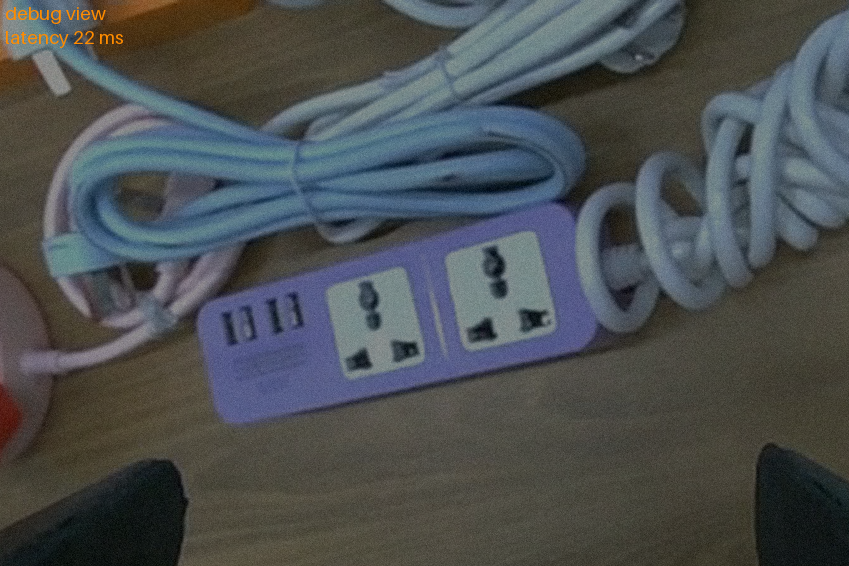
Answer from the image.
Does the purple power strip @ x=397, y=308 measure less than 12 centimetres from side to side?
Yep
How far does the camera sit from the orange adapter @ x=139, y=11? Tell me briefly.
Looks like 38.2 centimetres.
